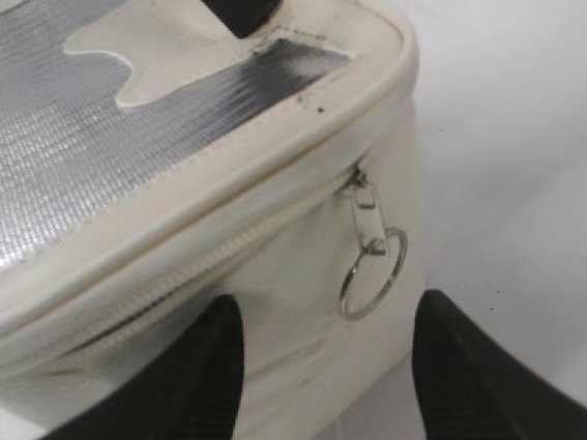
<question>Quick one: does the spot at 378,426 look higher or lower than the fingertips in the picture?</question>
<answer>lower</answer>
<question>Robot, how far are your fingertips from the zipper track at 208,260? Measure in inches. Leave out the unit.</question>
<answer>1.4</answer>
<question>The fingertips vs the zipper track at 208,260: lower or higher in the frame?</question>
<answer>lower</answer>
